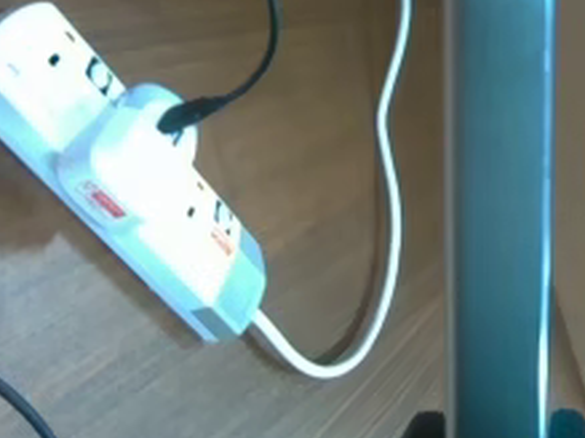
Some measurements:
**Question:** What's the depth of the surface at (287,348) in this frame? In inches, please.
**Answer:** Depth: 21.9 in.

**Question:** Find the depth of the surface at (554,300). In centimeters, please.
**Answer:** Looks like 96.0 cm.

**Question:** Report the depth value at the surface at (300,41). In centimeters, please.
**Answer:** The camera is 65.9 cm from the surface at (300,41).

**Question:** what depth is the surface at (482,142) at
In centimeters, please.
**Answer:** Close to 6.3 cm.

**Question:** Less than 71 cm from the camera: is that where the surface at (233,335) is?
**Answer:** yes

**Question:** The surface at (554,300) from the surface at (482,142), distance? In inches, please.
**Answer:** About 37.2 in.

